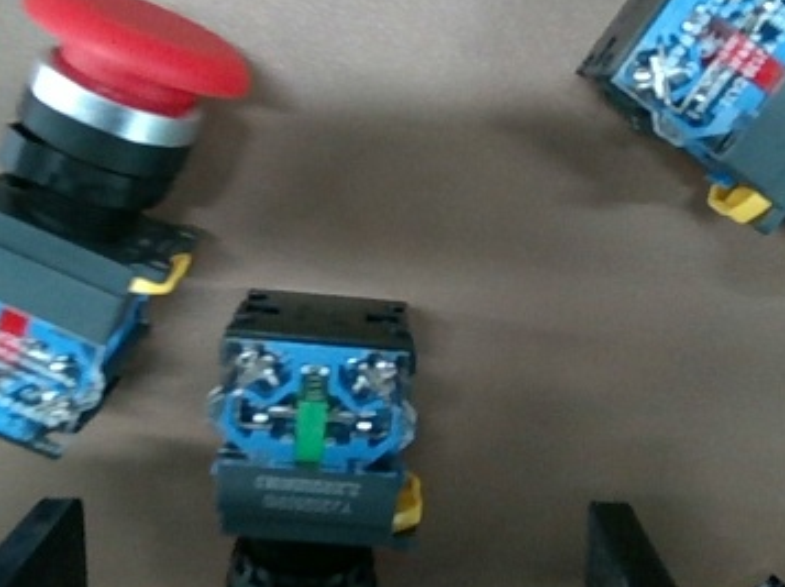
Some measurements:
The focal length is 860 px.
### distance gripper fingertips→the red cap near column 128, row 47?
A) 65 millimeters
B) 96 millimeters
B)

